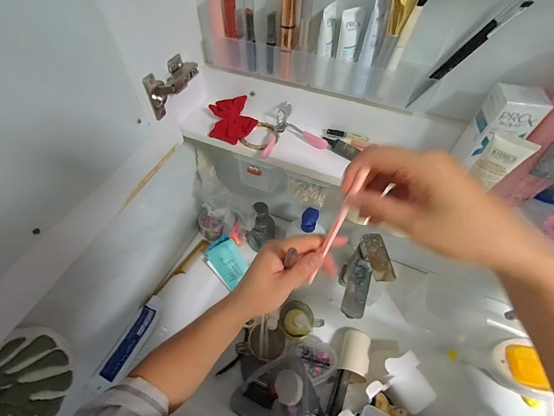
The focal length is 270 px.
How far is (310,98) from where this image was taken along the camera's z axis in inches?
18.67

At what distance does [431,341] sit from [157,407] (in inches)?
22.94

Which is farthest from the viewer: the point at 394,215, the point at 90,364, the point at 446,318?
the point at 446,318

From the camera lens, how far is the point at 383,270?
50.7cm

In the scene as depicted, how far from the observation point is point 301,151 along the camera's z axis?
16.36 inches

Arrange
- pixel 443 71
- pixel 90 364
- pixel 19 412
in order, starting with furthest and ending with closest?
pixel 90 364
pixel 19 412
pixel 443 71

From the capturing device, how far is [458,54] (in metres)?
0.312

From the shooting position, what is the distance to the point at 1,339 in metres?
0.267

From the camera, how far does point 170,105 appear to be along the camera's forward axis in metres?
0.393

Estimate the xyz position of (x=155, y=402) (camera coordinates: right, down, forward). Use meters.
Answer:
(-0.143, 0.228, 0.312)

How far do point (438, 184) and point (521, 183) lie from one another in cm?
23.9

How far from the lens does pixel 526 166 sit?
1.037 feet

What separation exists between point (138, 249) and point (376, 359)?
0.607 meters

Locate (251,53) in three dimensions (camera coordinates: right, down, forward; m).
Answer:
(-0.039, -0.221, 0.386)

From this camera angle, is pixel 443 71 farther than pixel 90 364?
No

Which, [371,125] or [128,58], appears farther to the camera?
[371,125]

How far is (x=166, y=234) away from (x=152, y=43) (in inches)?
15.31

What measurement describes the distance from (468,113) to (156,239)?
57.0 centimetres

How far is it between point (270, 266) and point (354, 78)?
26.7 cm

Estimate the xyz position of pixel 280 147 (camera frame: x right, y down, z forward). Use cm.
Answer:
(0.4, -9.2, 41.5)

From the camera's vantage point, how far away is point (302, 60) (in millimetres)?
366

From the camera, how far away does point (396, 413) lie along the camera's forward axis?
55.3 centimetres

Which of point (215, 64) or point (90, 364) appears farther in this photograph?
point (90, 364)
